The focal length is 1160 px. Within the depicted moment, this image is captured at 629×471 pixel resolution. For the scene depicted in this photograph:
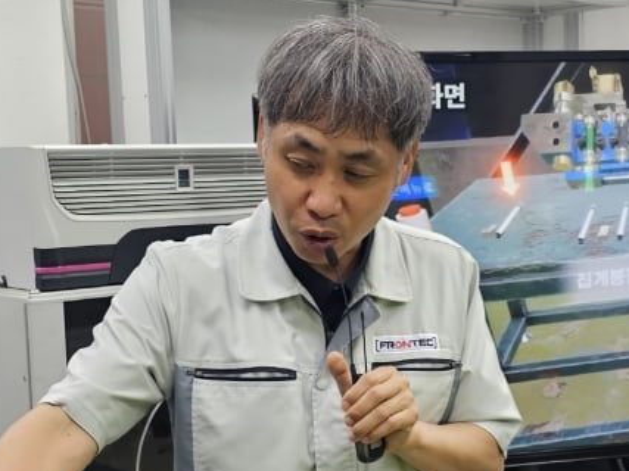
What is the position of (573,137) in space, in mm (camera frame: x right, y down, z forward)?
(612, -232, 2712)

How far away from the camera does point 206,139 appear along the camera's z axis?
466 cm

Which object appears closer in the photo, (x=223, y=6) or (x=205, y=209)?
(x=205, y=209)

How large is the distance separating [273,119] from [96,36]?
122 inches

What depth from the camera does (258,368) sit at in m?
1.37

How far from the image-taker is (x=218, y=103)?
4667 mm

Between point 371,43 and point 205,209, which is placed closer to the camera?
point 371,43

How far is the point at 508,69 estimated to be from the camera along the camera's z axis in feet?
8.74

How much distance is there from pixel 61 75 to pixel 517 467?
6.94 feet

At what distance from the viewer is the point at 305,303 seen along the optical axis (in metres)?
1.42

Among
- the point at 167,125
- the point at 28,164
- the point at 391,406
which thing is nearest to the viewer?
the point at 391,406

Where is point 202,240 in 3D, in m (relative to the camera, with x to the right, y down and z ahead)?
(-0.13, 0.01, 1.45)

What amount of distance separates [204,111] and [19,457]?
3453 millimetres

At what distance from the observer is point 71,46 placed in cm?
409

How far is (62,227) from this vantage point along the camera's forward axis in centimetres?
233

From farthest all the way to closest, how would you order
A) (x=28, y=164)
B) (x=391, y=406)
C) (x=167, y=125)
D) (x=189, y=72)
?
1. (x=189, y=72)
2. (x=167, y=125)
3. (x=28, y=164)
4. (x=391, y=406)

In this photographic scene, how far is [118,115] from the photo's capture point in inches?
156

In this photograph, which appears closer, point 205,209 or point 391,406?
point 391,406

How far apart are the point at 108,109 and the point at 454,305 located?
301cm

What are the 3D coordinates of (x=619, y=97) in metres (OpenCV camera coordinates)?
(0.73, -0.33, 2.75)

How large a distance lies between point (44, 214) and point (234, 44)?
2503 mm

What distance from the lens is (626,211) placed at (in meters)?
2.76

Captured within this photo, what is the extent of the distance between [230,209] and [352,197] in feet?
4.07
